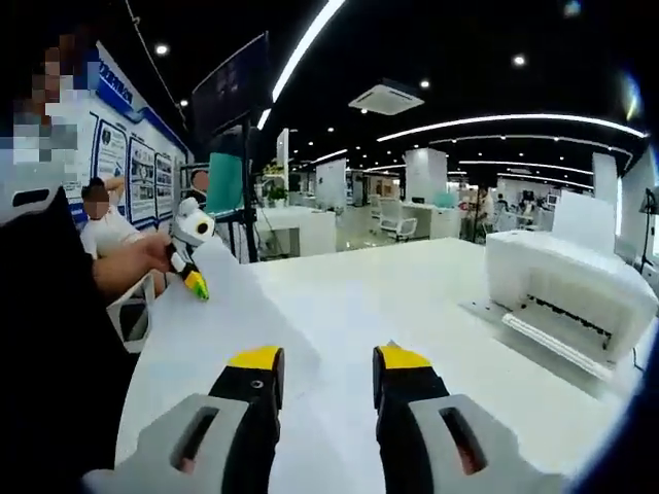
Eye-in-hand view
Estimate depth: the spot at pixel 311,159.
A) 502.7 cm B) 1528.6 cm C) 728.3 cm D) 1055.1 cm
A
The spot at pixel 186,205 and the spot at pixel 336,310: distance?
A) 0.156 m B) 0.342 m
B
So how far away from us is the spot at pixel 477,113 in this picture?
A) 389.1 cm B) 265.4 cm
B
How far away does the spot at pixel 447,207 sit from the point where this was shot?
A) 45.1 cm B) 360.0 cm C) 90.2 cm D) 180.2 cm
B
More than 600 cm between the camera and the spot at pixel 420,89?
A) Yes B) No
B
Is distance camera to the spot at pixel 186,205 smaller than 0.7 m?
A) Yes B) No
A
